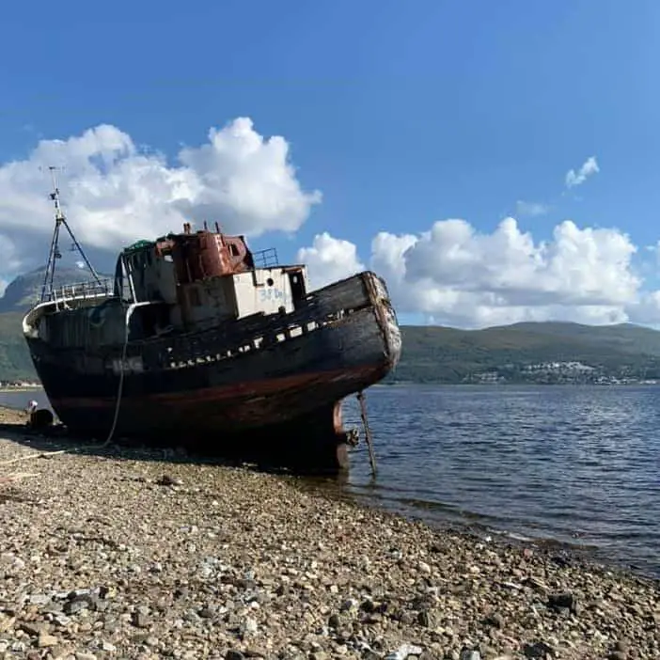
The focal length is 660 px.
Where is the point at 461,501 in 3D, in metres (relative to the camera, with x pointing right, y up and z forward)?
(3.91, -5.11, 19.77)

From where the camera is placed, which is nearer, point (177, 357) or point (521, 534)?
point (521, 534)

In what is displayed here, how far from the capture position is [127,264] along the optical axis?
92.4ft

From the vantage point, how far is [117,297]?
28.4 meters

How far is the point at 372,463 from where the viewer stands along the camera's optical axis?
24266mm

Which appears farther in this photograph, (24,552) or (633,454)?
(633,454)

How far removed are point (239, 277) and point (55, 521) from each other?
543 inches

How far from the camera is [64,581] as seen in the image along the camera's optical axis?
830 cm

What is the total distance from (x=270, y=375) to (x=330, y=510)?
773cm

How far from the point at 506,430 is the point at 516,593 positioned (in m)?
39.5

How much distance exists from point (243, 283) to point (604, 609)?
17.7m

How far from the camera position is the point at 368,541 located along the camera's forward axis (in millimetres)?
12484

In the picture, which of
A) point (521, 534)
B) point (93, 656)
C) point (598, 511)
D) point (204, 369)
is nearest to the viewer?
point (93, 656)

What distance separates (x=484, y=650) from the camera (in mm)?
7320

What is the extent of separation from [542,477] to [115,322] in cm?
1766

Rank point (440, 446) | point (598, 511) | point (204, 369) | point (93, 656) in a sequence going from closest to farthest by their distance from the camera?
point (93, 656)
point (598, 511)
point (204, 369)
point (440, 446)

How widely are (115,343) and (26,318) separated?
26.8ft

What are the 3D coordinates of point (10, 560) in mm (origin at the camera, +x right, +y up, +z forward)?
(-4278, -3093, 8891)

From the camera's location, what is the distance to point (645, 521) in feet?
57.4

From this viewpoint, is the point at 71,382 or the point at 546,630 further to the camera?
the point at 71,382

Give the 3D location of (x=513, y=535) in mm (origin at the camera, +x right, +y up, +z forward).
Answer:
(4284, -4788, 15461)

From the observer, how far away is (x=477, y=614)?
8453mm

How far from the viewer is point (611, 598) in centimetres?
1000
